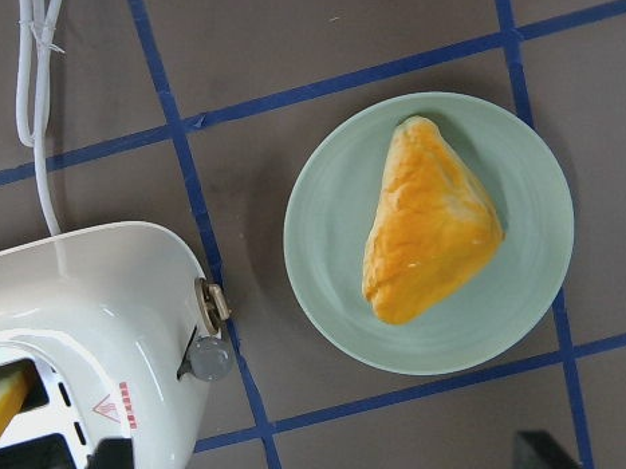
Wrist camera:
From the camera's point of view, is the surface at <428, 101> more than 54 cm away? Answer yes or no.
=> No.
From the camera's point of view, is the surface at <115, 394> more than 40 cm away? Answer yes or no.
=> No.
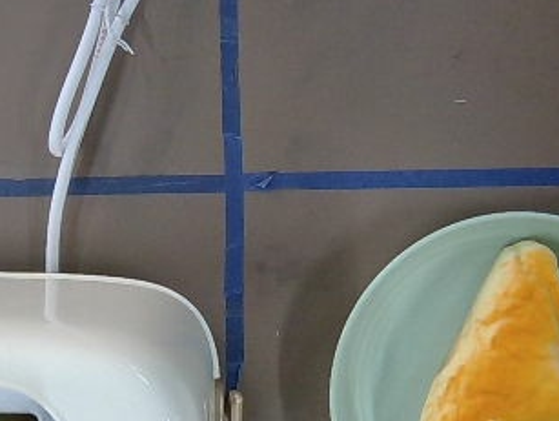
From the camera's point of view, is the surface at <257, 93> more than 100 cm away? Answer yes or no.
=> No.
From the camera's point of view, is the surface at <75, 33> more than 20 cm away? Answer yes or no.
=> Yes.
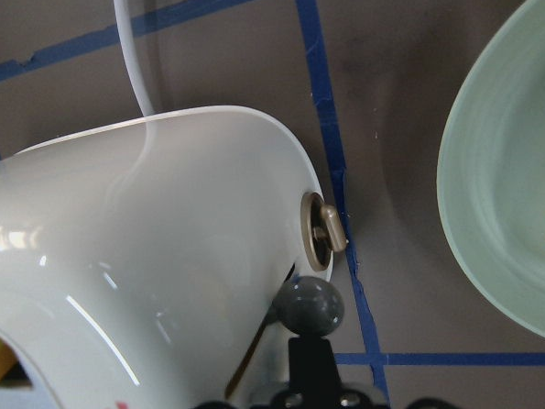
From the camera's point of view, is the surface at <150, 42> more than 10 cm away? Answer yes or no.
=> Yes.
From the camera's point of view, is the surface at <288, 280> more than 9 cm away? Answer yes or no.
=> Yes.
